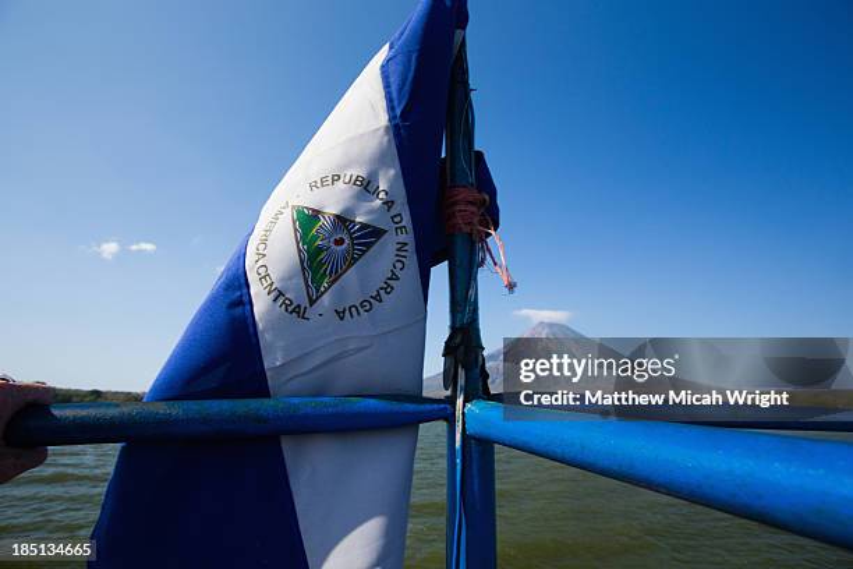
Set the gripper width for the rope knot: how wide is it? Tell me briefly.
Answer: About 1.9 inches across.
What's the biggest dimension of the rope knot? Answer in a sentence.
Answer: It's 5.1 inches long.
